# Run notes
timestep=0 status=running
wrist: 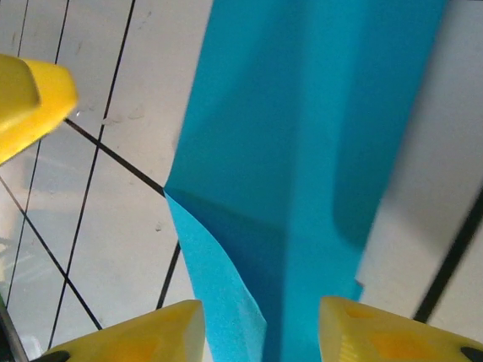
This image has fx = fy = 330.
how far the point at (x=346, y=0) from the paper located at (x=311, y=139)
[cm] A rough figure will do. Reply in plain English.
About 4 centimeters apart.
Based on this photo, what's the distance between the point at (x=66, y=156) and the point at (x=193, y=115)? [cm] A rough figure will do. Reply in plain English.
About 14 centimeters.
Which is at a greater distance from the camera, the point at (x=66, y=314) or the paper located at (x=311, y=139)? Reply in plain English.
Looks like the point at (x=66, y=314).
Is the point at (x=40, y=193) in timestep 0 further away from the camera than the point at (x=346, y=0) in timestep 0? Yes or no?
yes
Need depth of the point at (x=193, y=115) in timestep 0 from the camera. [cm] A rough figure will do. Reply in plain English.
Roughly 15 centimeters.
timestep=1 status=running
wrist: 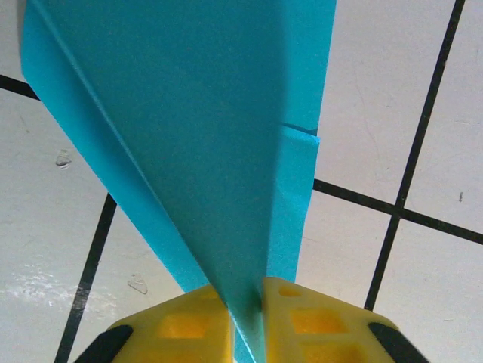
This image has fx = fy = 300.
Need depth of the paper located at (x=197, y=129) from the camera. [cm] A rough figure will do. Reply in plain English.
About 9 centimeters from the camera.
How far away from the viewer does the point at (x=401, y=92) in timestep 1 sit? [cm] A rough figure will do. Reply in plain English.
It's 11 centimeters away.
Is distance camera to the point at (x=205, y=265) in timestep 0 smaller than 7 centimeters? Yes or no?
no
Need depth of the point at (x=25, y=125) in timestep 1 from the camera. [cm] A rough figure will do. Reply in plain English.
It's 9 centimeters away.
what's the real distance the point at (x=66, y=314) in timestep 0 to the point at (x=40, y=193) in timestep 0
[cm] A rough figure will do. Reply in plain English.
approx 10 centimeters
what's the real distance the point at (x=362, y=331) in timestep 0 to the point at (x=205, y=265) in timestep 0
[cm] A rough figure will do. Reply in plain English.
9 centimeters
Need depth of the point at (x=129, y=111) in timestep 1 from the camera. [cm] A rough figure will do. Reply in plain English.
Looks like 9 centimeters.
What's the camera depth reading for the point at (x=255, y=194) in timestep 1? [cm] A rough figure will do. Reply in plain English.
Close to 10 centimeters.
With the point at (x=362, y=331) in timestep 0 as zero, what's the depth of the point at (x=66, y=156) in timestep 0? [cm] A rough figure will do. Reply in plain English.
by 18 centimeters
